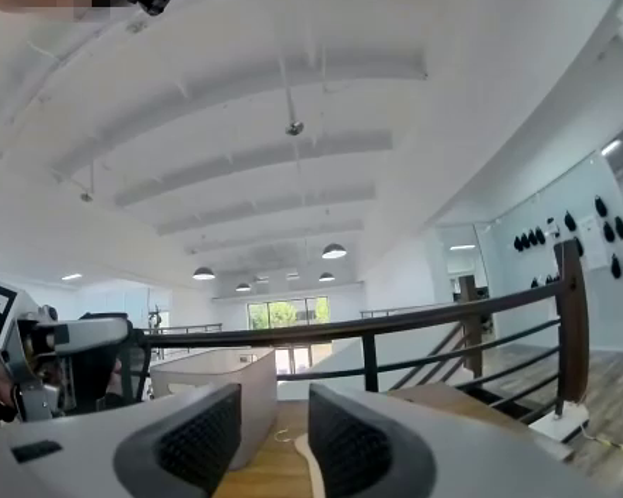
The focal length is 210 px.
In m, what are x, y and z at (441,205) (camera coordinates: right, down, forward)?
(1.675, -0.587, 2.617)

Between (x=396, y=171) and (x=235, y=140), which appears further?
(x=396, y=171)

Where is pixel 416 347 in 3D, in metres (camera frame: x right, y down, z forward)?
(1.242, 1.095, 2.224)

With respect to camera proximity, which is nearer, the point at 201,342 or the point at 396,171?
the point at 201,342

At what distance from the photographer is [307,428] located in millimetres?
488

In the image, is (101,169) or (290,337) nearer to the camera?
(290,337)

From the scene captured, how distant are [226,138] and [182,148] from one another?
0.738 m

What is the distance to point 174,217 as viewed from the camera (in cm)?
465.6

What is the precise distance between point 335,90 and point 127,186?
4.001 meters

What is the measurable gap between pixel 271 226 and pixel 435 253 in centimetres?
395.1

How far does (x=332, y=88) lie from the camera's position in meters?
2.231

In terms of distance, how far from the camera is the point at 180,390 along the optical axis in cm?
33.1

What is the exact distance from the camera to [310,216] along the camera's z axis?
5.541 m

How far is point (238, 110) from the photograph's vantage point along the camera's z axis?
100.90 inches

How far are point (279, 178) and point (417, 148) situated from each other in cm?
248.5

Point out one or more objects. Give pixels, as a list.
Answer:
- pale hanger (314,466)
- container (223,381)

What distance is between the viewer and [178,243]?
18.791 feet

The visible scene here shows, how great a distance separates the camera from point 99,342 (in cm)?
12.8
